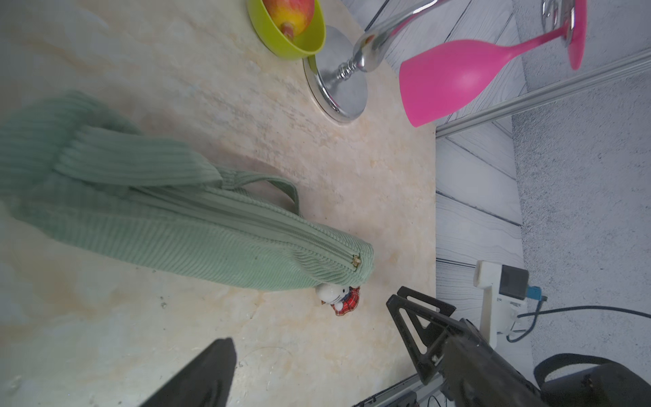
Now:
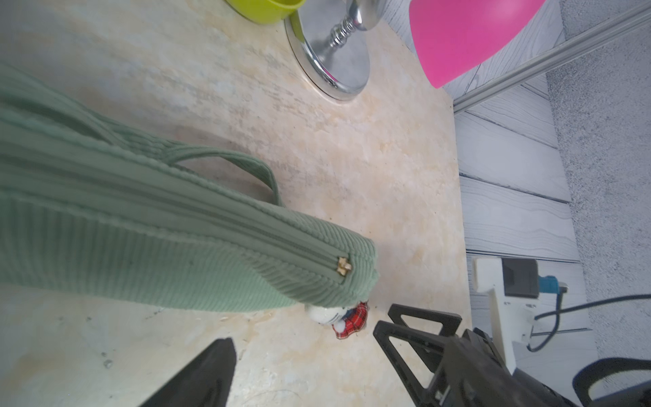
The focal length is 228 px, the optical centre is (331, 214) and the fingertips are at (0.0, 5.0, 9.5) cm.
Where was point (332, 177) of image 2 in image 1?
[329, 185]
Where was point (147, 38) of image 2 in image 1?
[204, 68]
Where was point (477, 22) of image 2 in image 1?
[449, 86]
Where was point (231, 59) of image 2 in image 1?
[261, 86]
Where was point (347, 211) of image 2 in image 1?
[339, 213]
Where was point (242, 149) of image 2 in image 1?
[265, 156]
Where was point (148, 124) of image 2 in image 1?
[200, 132]
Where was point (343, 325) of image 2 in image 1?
[341, 306]
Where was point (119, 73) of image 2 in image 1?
[184, 94]
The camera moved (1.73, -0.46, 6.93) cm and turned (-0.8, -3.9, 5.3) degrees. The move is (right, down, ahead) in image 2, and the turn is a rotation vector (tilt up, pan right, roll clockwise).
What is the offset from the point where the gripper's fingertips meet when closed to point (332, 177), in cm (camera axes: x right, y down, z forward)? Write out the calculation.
Match in image 1: (329, 185)
Lens distortion: small
With the camera's turn undone = (329, 185) rotated by (0.8, 3.9, -5.3) degrees = (342, 181)
Shift in x = 342 - 332 = 10 px
Pixels from centre = 342 - 331 = 11 px
Depth = (focal length * move right - pixels from centre * move ahead) / shift = (228 * 1.73 - 11 * 6.93) / 10 = (394.44 - 76.23) / 10 = 318.21 / 10 = 31.8 cm
Right of the camera ~ 0.0 cm
Down from the camera ~ -4.8 cm
From the fingertips = (right, down, depth) - fingertips = (0.0, -4.8, 31.8) - (0.0, 5.0, 9.5) = (0.0, -9.8, 22.3) cm
Would the fingertips close on that exact spot? no
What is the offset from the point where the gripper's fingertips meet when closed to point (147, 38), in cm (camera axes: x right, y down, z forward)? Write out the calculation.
Match in image 1: (204, 68)
Lens distortion: small
With the camera's turn undone = (204, 68) rotated by (0.8, 3.9, -5.3) degrees = (210, 80)
Shift in x = 210 - 147 = 63 px
Pixels from centre = 210 - 331 = -121 px
Depth = (focal length * move right - pixels from centre * move ahead) / shift = (228 * 1.73 - (-121) * 6.93) / 63 = (394.44 - (-838.53)) / 63 = 1232.97 / 63 = 19.6 cm
Right of the camera ~ -16.0 cm
Down from the camera ~ -14.2 cm
From the fingertips = (right, down, depth) - fingertips = (-16.0, -14.2, 19.6) - (0.0, 5.0, 9.5) = (-16.0, -19.2, 10.1) cm
Would the fingertips close on that exact spot? no
